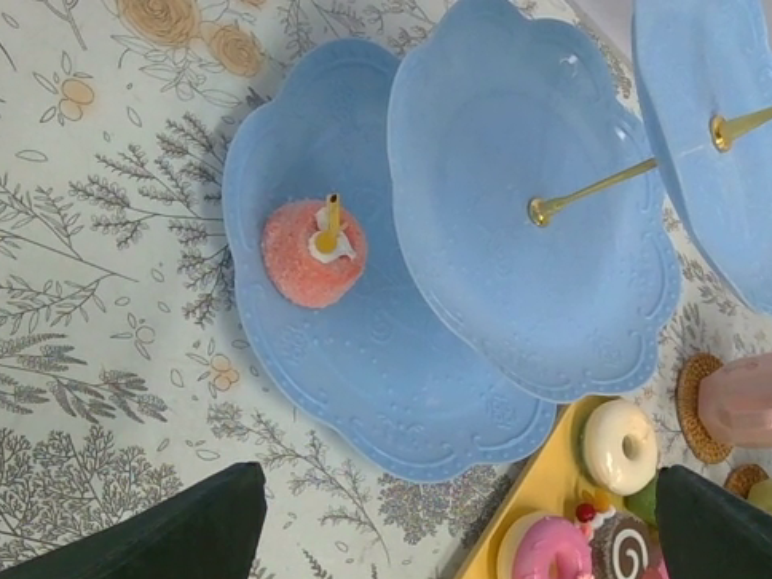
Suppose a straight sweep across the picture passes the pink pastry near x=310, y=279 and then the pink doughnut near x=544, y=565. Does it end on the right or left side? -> Right.
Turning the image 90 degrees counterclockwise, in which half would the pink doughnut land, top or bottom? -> Top.
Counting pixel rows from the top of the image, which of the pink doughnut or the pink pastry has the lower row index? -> The pink pastry.
